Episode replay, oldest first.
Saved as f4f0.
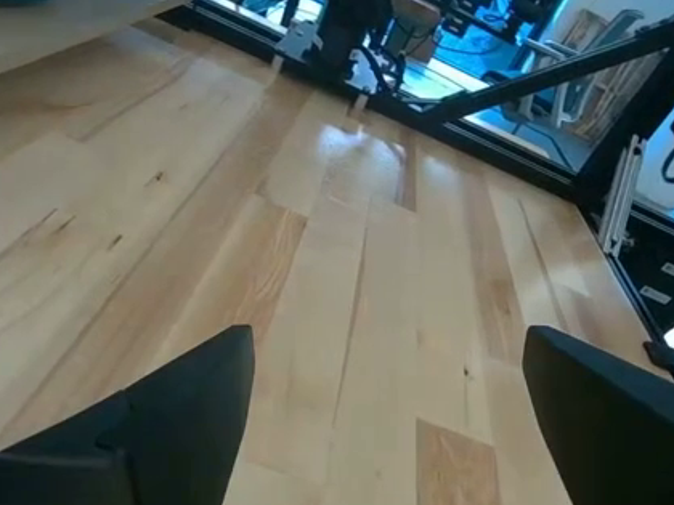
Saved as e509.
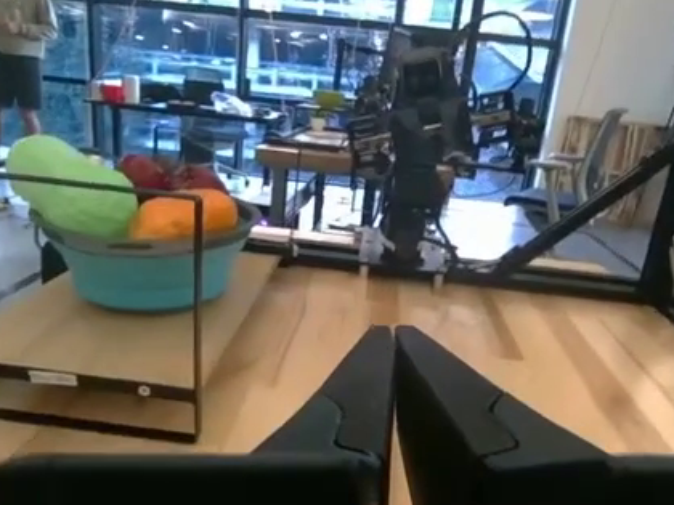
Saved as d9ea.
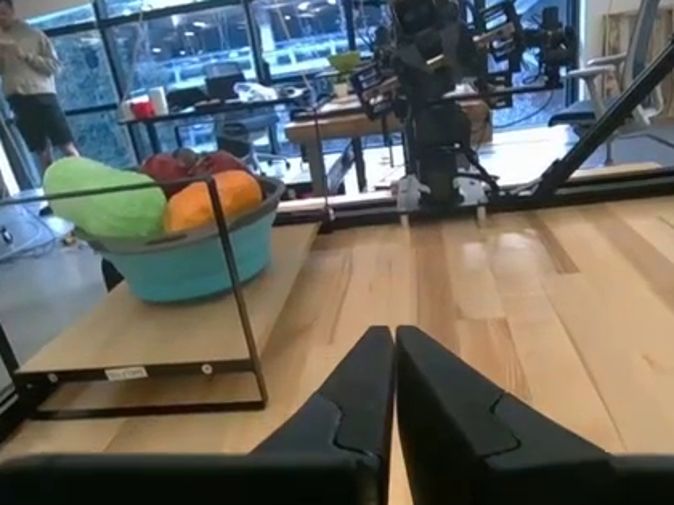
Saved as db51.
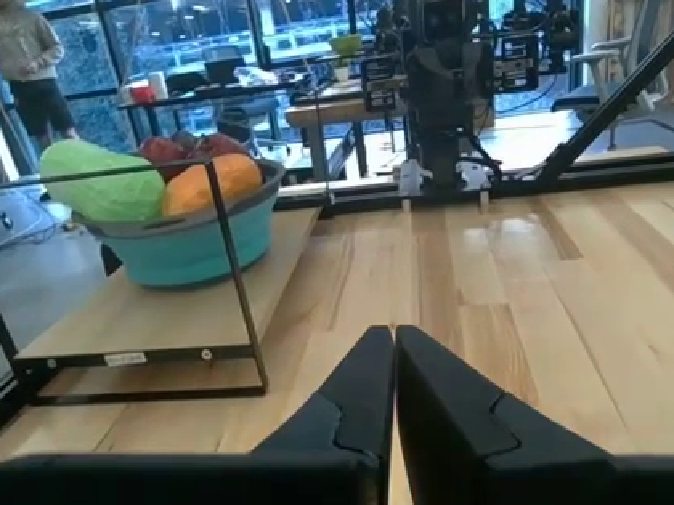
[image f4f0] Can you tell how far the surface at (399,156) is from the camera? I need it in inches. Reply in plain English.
It's roughly 21.6 inches from the lens.
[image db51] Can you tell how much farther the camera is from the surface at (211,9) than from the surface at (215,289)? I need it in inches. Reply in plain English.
The surface at (211,9) sits 146.4 inches further back.
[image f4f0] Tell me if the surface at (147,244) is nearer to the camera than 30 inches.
yes
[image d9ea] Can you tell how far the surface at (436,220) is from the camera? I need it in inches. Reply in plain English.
Close to 29.2 inches.
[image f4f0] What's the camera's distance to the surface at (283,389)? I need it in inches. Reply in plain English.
9.8 inches.
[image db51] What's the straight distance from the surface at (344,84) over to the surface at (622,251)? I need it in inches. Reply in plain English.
They're about 84.8 inches apart.
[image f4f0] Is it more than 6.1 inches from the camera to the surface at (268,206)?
yes
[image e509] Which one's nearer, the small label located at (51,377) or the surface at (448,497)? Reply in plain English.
The surface at (448,497) is closer to the camera.
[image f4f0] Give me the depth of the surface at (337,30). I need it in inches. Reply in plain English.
23.3 inches or so.
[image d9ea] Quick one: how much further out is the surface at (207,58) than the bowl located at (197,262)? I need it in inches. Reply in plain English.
Roughly 153.8 inches farther from the camera.
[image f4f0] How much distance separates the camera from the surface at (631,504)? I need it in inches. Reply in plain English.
Approximately 2.8 inches.
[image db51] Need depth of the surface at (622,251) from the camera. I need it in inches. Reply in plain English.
Around 20.4 inches.
